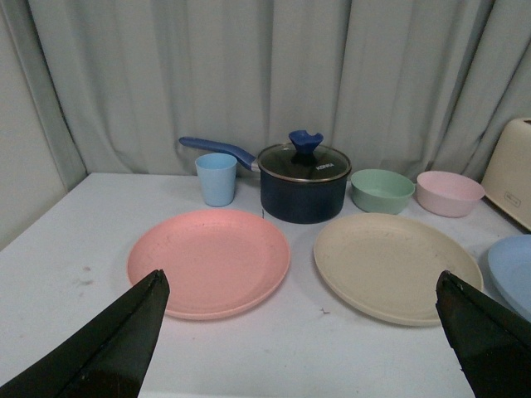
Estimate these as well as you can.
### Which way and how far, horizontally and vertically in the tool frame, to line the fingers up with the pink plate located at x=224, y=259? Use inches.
2.7 inches to the left / 9.9 inches down

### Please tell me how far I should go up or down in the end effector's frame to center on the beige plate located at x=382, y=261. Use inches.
9.9 inches down

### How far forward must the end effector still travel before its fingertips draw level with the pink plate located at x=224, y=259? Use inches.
~12.3 inches

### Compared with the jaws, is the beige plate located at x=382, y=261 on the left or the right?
right

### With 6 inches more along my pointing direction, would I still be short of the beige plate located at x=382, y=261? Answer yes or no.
yes

